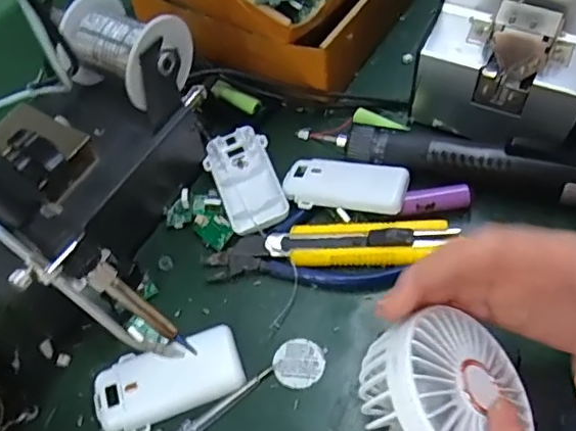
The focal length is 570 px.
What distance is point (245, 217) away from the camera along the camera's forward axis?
43.5cm

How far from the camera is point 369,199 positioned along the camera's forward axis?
422mm

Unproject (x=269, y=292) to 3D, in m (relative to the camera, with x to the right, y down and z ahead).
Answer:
(-0.013, 0.055, 0.413)

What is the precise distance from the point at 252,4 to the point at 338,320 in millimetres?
246

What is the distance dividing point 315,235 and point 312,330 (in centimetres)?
6.9

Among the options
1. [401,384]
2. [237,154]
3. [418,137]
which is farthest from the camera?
[237,154]

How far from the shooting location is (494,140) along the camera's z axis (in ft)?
1.49

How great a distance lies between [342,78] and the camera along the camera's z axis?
1.930ft

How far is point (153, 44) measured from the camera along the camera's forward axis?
371mm

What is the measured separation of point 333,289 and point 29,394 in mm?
213

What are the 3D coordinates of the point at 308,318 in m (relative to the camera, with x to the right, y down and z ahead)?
(0.014, 0.072, 0.400)

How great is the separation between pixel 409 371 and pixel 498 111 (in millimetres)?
253

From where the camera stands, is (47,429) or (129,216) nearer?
(47,429)

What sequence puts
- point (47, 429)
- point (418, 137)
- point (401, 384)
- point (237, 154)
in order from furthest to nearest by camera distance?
point (237, 154) → point (418, 137) → point (47, 429) → point (401, 384)

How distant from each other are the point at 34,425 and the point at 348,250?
0.774 ft

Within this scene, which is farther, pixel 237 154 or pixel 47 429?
pixel 237 154

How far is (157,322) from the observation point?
287mm

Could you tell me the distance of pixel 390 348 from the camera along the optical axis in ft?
0.89

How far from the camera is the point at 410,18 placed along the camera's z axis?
1.834 ft

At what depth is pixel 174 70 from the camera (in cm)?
39.3

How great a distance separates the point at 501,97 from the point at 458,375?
0.23 meters

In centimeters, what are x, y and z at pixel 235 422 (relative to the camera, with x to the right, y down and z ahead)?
(-3.3, 13.1, 36.5)
